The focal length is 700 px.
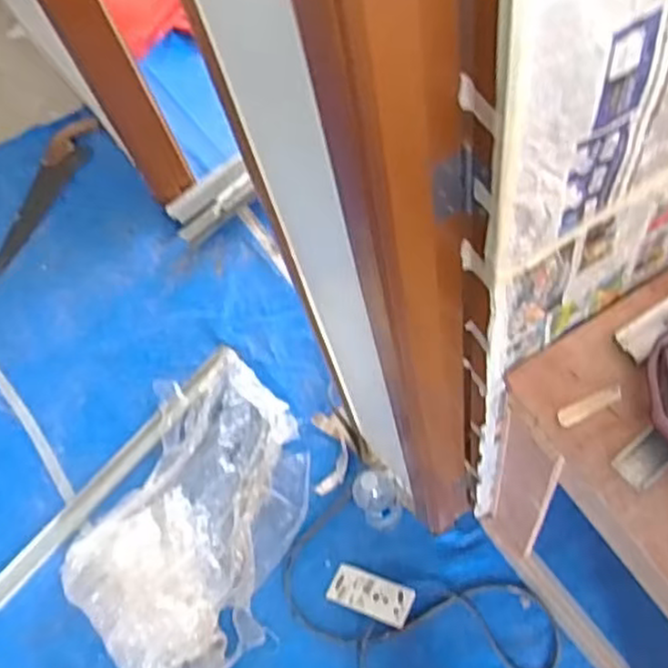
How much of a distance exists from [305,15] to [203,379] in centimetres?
131.2

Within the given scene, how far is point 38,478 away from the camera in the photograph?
1673mm

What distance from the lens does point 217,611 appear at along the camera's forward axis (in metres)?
1.431

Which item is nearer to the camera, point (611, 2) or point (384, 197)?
point (611, 2)

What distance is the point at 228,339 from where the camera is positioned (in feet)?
5.736

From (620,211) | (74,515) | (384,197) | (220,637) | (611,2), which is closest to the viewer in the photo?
(611,2)

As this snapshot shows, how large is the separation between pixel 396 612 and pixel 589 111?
109.6cm

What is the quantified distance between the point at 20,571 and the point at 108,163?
101.6 centimetres

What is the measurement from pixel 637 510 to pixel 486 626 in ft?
2.305

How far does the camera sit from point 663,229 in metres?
0.795

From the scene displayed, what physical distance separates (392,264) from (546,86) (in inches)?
8.07

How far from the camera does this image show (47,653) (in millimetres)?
1484

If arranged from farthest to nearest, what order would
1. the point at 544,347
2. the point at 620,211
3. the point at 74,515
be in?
the point at 74,515 → the point at 544,347 → the point at 620,211

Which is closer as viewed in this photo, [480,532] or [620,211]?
[620,211]

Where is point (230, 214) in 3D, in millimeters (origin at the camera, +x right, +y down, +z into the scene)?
(-226, -286, 1873)

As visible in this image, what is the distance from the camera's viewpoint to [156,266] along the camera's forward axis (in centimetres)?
186.4

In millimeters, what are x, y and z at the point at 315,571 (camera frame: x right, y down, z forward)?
(-24, 491, 1458)

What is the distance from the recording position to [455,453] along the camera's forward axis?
47.98 inches

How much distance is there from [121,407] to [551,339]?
1140 millimetres

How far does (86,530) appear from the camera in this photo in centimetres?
156.6

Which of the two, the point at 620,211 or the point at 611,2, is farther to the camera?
the point at 620,211

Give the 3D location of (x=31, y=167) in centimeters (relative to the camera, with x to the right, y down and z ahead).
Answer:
(-74.4, -41.8, 210.7)

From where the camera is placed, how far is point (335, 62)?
458 mm
